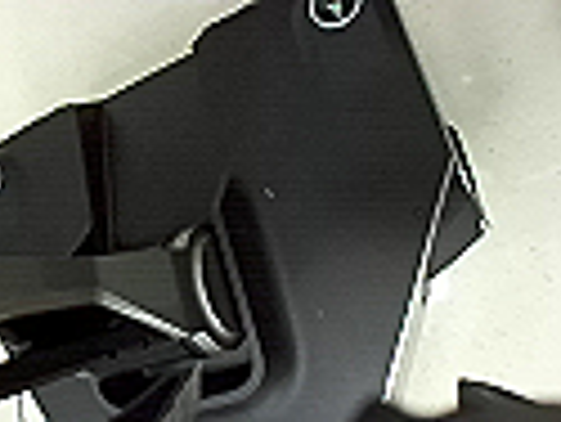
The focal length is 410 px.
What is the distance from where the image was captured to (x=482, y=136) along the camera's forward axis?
2.072 feet

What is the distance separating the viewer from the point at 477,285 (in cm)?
63.0

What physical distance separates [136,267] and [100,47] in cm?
71.4

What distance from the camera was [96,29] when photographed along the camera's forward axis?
0.850 meters

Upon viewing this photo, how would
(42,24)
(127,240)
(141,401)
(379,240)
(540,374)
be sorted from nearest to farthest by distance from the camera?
(141,401), (379,240), (127,240), (540,374), (42,24)

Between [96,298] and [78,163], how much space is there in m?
0.307

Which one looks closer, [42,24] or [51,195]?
[51,195]

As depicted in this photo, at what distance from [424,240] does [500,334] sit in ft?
1.164

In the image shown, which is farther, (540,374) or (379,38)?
(540,374)

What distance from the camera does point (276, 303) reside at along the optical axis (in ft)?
1.308

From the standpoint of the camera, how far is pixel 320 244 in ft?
1.302

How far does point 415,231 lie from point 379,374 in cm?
13.4

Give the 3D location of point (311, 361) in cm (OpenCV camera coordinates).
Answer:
(3.0, 14.3, 38.4)

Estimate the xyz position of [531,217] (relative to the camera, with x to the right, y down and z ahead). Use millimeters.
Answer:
(372, 10, 612)

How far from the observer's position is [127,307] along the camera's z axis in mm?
302

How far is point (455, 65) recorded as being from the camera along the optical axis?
64.2 centimetres

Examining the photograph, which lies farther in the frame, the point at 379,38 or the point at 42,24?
the point at 42,24

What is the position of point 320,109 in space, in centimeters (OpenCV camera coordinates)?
(4.2, -10.4, 41.6)

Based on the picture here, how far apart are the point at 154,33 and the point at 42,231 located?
478 millimetres

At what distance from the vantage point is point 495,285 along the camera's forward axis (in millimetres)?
623

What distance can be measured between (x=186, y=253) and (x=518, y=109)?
54.6cm

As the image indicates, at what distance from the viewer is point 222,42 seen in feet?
1.515

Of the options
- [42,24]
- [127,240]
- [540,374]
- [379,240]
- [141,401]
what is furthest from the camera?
[42,24]
